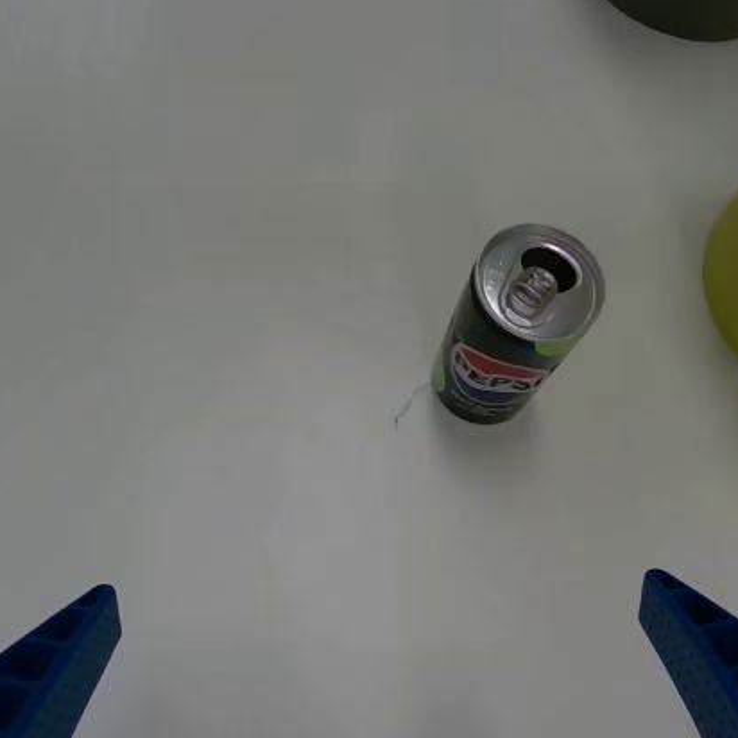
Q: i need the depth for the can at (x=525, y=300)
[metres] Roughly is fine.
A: 0.27 metres
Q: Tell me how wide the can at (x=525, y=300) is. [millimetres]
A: 46 millimetres
